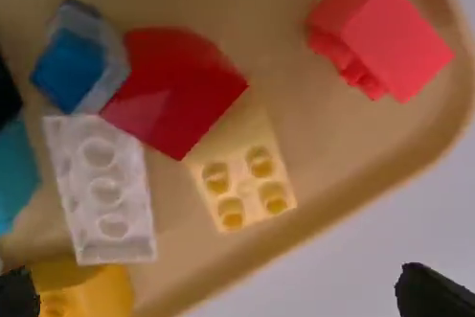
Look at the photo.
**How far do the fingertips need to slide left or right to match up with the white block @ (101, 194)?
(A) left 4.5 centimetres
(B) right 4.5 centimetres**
A

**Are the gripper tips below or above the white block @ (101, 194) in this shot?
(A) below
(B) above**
A

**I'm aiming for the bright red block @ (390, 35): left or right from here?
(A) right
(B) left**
A

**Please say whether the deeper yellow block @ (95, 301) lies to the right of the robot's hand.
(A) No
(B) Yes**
A

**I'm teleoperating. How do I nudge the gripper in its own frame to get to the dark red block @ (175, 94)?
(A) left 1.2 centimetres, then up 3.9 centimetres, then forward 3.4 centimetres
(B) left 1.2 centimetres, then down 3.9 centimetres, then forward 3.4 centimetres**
A

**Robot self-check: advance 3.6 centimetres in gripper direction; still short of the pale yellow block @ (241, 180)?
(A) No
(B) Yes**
B

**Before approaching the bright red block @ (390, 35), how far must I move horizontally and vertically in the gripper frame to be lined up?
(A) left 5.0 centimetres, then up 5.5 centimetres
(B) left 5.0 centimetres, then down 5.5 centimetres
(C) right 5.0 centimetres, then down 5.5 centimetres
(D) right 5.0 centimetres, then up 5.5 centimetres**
D

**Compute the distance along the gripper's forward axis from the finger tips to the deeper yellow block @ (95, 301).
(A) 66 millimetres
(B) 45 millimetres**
B

